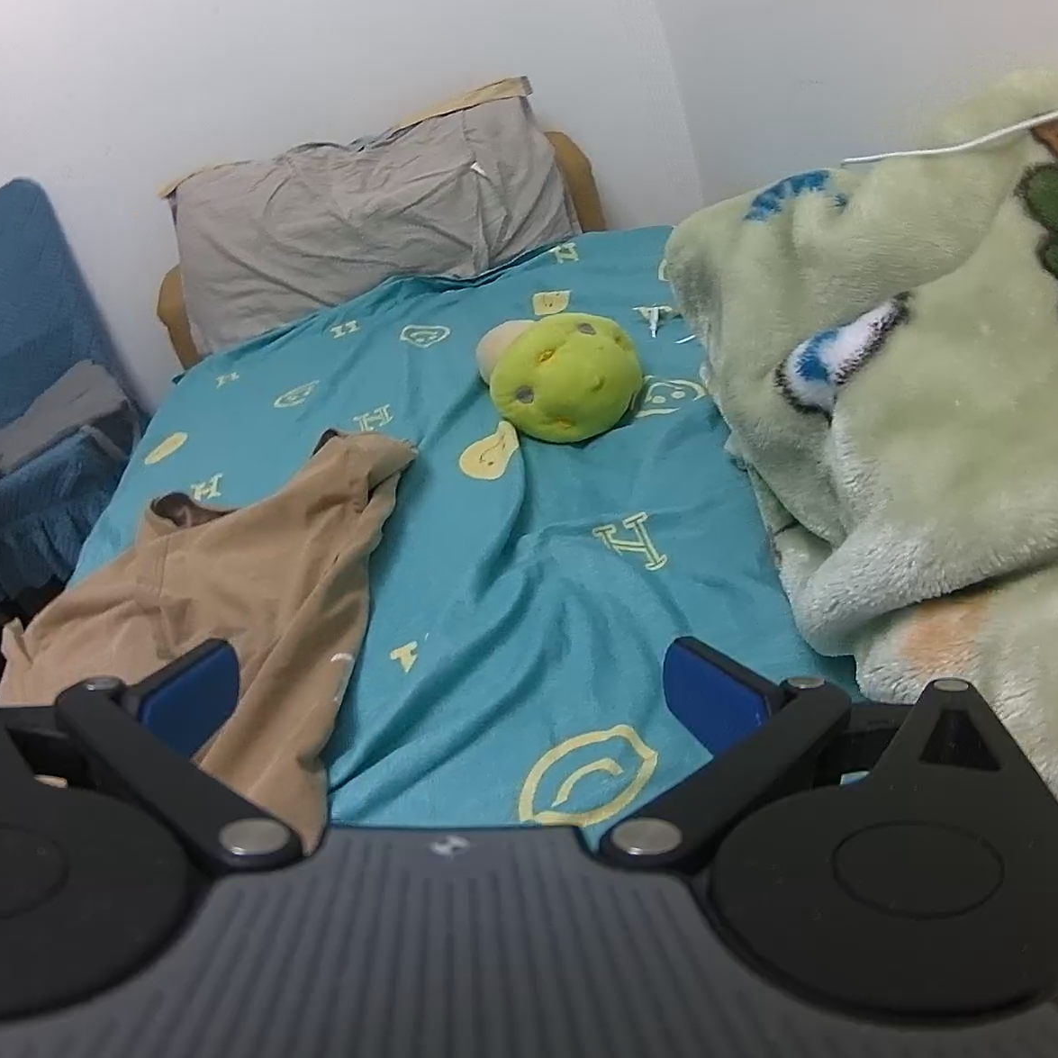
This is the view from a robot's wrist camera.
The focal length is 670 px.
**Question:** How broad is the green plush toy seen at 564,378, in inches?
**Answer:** 5.4 in

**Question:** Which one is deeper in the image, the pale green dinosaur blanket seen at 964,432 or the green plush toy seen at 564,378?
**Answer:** the green plush toy

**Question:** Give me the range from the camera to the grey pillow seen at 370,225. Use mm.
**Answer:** 1020 mm

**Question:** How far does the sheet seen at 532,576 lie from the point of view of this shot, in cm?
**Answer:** 41.3 cm

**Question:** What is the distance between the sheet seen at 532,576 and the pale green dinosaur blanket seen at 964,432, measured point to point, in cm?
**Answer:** 27.5 cm

